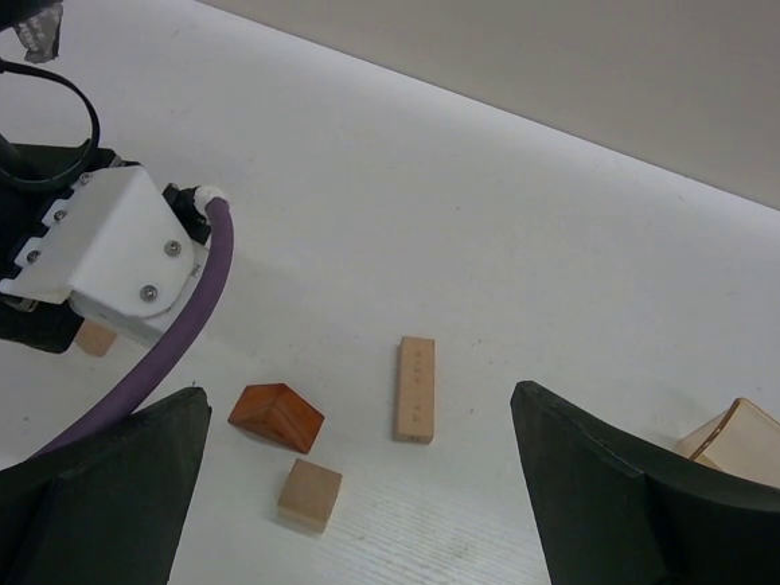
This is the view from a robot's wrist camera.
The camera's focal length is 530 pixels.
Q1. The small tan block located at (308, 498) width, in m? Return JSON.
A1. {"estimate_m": 0.031}

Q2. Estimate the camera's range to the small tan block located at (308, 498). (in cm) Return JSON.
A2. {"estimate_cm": 30.7}

